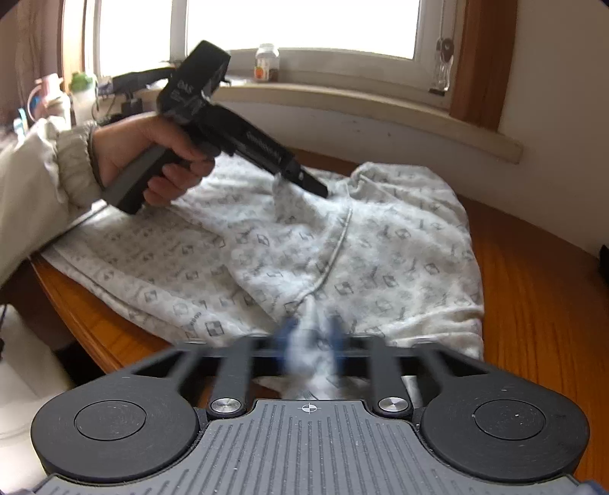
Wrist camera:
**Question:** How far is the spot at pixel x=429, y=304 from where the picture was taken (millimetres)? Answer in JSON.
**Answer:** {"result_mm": 184}

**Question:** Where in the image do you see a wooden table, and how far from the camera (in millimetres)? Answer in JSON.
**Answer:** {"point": [533, 297], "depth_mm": 219}

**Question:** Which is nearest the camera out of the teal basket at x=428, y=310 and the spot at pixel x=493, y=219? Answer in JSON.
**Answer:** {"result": null}

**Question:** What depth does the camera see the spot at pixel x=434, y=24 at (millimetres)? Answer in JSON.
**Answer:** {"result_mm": 342}

